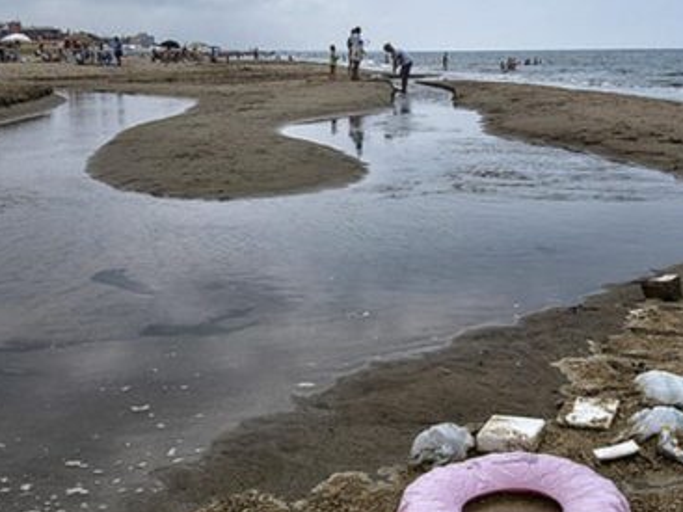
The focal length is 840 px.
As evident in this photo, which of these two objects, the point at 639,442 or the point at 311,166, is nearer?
the point at 639,442

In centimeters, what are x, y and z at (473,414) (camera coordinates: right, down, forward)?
(88, 107, 588)

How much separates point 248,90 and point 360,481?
36640 mm

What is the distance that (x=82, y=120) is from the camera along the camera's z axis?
1117 inches

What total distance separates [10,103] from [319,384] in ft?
94.2

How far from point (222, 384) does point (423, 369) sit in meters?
1.57

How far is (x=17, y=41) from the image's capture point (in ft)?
244

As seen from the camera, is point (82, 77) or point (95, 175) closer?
point (95, 175)

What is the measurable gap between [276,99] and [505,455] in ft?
97.4

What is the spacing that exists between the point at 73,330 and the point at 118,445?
2.42 metres

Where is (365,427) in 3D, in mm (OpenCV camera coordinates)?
(151, 1142, 5680)

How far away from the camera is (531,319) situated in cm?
805

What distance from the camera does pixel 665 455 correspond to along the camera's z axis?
518 cm

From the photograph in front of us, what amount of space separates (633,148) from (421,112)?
12.2 m

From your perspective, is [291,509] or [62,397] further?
[62,397]

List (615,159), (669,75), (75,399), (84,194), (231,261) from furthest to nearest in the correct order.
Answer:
(669,75)
(615,159)
(84,194)
(231,261)
(75,399)

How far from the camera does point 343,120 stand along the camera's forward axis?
1116 inches

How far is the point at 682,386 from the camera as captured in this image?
236 inches

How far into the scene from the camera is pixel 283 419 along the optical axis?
579 centimetres

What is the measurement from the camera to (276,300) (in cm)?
859

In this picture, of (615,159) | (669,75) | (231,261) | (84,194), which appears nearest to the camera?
(231,261)

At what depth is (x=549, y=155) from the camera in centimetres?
2103

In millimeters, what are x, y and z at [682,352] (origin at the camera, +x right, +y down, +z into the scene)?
(2625, 757, 7013)
